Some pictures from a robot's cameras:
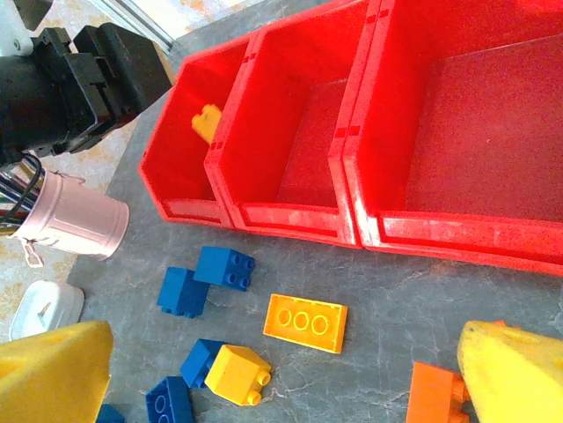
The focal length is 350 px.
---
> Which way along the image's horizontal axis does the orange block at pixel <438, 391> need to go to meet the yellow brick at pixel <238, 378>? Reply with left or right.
Left
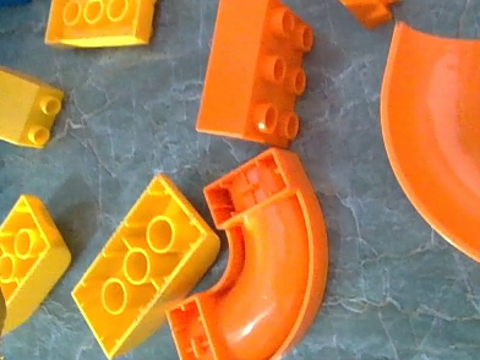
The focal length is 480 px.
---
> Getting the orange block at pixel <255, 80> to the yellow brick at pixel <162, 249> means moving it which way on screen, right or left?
Left
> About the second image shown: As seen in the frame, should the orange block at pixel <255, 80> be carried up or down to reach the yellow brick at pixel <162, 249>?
Down
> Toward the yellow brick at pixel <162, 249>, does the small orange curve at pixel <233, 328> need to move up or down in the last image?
Up
